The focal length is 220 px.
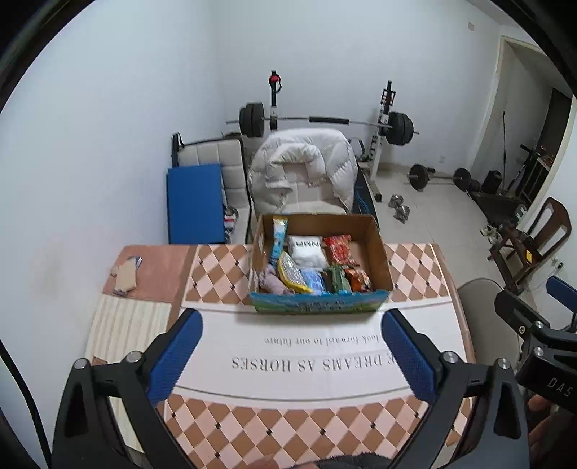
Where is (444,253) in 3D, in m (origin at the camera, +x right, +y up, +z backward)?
(1.279, -0.066, -1.525)

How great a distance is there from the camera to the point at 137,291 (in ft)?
1.860

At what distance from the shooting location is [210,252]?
2.197 feet

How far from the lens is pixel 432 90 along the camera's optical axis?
4.783 ft

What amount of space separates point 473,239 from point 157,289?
246.0 centimetres

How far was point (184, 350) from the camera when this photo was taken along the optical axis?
0.293ft

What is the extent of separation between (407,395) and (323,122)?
182.1cm

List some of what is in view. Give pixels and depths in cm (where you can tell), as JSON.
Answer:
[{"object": "white packet", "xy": [307, 249], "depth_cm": 59.5}, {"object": "silver-yellow pouch", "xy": [291, 276], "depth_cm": 53.7}, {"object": "white printed band", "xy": [307, 357]}, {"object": "white puffer jacket", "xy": [340, 159], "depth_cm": 107.7}, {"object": "blue pack", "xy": [315, 280], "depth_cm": 55.9}, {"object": "green pack", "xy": [335, 280], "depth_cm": 54.0}]

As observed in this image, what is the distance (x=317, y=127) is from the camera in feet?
5.979

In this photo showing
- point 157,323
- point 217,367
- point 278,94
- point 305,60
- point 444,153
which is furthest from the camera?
point 444,153

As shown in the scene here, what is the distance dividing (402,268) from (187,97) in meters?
1.419

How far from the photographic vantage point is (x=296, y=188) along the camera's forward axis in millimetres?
1194

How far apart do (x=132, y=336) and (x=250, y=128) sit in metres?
1.600

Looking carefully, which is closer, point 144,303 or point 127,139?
point 144,303

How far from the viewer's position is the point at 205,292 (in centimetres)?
57.9

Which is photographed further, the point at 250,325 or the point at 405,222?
the point at 405,222

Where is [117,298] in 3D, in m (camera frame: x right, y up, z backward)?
(-0.568, -0.172, -0.544)

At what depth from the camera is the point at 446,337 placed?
1.545ft
